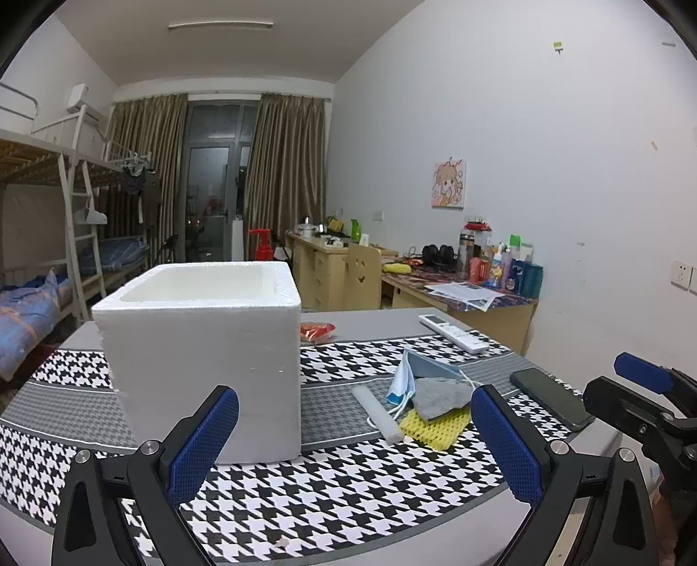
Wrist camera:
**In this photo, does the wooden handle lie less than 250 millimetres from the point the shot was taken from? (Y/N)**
Not in this picture.

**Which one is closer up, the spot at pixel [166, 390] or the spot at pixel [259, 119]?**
The spot at pixel [166, 390].

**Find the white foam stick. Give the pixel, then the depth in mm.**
[379, 411], 303 millimetres

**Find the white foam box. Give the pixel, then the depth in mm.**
[201, 352], 181 millimetres

